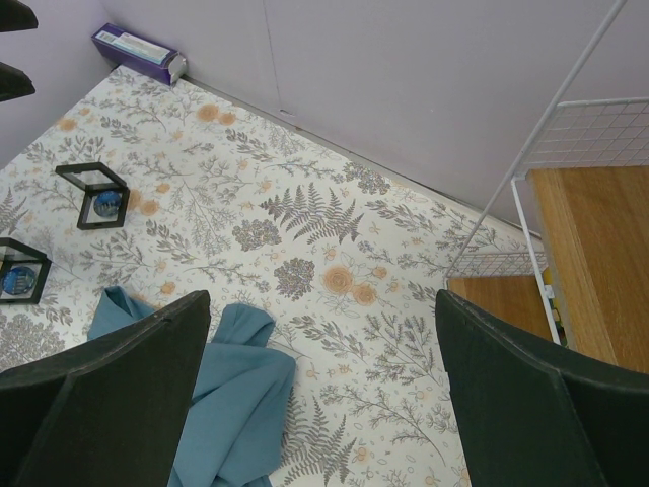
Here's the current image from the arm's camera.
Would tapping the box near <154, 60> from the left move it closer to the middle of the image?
yes
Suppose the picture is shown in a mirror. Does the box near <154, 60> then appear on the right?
yes
